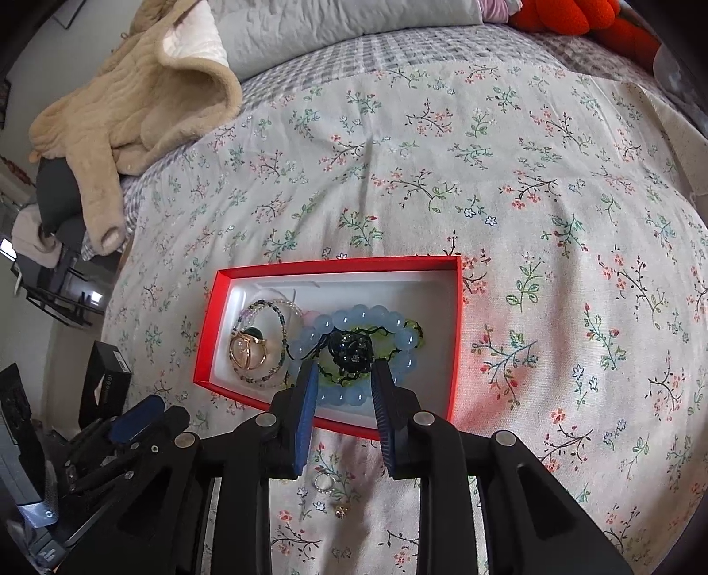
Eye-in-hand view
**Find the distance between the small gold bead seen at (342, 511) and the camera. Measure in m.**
0.153 m

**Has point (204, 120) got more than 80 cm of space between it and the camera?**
no

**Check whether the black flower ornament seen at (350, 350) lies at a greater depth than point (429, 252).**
no

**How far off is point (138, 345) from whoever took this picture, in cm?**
30.4 cm

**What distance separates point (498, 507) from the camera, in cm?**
4.4 cm

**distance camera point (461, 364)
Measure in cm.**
16.1 cm

